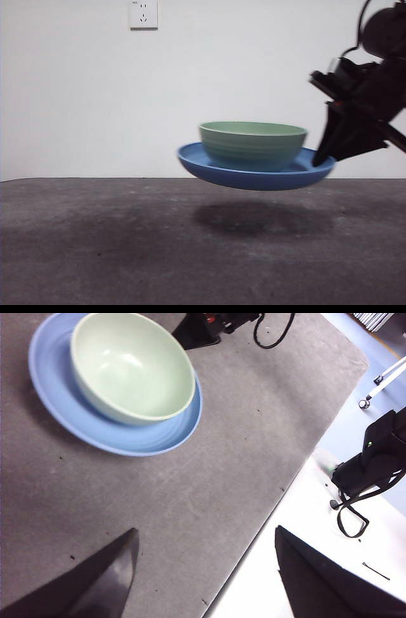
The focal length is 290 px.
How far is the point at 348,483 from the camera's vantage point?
0.505 m

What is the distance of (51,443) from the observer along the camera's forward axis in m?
0.357

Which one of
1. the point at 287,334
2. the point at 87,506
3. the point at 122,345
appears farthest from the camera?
the point at 287,334

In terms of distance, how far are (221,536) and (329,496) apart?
234 mm

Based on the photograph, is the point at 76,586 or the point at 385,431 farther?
the point at 385,431

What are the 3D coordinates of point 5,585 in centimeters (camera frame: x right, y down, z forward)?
(-19.4, 11.5, 27.7)

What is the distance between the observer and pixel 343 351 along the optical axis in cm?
80.9

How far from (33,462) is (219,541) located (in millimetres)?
248

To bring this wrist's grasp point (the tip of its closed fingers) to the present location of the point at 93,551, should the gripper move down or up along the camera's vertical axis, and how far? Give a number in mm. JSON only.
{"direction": "down", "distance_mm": 65}

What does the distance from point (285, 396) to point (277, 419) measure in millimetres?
76

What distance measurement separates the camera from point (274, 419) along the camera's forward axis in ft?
1.816

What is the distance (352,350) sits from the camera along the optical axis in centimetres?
83.5

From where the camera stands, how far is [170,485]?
1.307ft

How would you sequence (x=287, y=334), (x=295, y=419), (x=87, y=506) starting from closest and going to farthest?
(x=87, y=506) < (x=295, y=419) < (x=287, y=334)

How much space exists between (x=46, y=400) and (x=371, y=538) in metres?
0.538

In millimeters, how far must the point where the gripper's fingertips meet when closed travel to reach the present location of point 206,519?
277

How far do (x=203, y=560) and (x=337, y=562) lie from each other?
22.6 centimetres

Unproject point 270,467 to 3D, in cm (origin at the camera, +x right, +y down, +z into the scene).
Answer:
(10.7, 0.2, 49.1)

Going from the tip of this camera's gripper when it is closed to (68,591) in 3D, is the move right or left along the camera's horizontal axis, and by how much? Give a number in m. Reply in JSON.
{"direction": "left", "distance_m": 0.037}

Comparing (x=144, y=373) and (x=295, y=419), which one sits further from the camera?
(x=295, y=419)

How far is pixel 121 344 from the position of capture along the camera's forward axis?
411mm

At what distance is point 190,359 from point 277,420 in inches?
7.87

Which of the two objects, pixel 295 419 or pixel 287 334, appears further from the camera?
pixel 287 334

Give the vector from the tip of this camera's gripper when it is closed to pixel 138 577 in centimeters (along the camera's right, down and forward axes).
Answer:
(-7.9, 9.7, 20.5)

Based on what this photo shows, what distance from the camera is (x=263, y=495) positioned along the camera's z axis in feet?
1.493

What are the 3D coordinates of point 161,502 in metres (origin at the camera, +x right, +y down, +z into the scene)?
(-0.061, 0.049, 0.382)

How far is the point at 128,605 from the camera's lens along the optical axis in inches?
12.25
